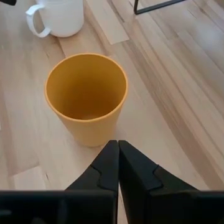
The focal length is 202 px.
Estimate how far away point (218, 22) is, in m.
0.43
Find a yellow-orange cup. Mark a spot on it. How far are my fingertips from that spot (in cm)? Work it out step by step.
Where the fingertips would meet: pixel (120, 148), depth ≈ 10.9 cm
Yellow-orange cup: pixel (85, 96), depth ≈ 27.4 cm
Ahead = object depth - fingertip depth = 27.4 - 10.9 = 16.5 cm
Right of the fingertips ≈ -3.1 cm
Down from the fingertips ≈ -4.3 cm
Straight-line distance = √(ahead² + right² + down²) = √(16.5² + (-3.1)² + (-4.3)²) = 17.3 cm
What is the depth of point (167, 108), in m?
0.34
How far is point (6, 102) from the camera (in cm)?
34.3
